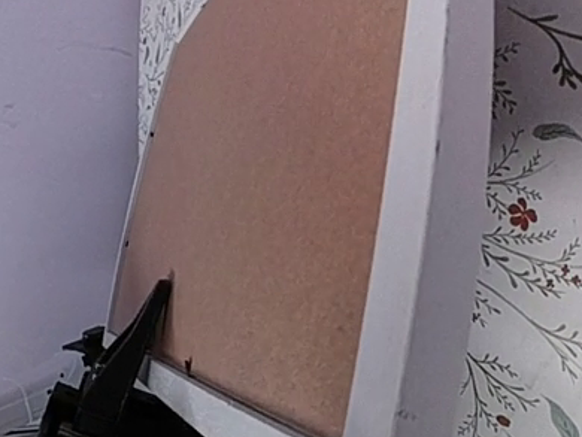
> Give me the depth of point x=32, y=227.
A. 36cm B. 75cm
B. 75cm
> Give me the depth of point x=400, y=415.
A. 8cm B. 14cm C. 23cm
A. 8cm
> Give me the depth of point x=124, y=33.
A. 76cm B. 38cm
A. 76cm
> Give me the depth of point x=484, y=339.
A. 23cm B. 10cm C. 15cm
A. 23cm
> Give me the depth of point x=197, y=199.
A. 25cm B. 16cm
A. 25cm
> Give me the depth of point x=190, y=325.
A. 22cm B. 39cm
A. 22cm
